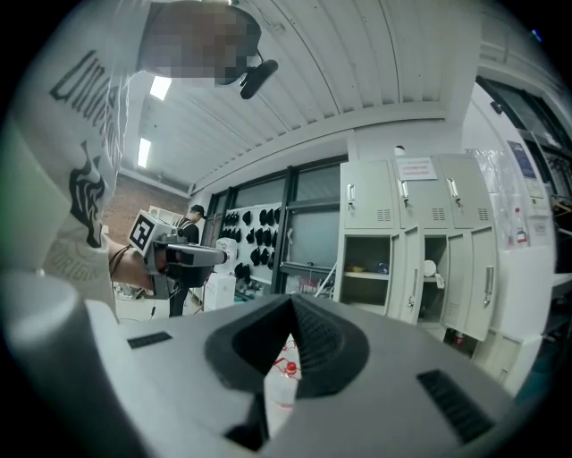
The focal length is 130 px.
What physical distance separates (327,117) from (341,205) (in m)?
1.424

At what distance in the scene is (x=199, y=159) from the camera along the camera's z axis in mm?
2404

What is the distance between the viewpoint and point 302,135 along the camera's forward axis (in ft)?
5.329

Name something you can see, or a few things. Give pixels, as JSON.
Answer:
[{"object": "ribbed ceiling", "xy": [357, 72]}]

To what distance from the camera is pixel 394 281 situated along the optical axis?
0.507 m

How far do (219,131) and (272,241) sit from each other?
1918 millimetres

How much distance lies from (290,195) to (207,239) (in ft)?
8.295

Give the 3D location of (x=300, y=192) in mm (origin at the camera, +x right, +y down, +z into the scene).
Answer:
(153, -471, 2001)

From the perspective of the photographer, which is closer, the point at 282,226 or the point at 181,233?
the point at 181,233

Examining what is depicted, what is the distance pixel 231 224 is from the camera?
2.624 m

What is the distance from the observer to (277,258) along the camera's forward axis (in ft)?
5.565

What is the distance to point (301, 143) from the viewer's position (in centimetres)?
167.1

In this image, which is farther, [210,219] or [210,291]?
[210,219]

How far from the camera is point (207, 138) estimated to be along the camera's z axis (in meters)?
1.836

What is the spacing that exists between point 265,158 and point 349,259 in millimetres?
1901

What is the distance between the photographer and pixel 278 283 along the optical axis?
5.451 ft

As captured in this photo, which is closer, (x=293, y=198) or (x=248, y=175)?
(x=293, y=198)

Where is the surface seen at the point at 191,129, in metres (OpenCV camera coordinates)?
(-1.588, -1.519, 1.603)
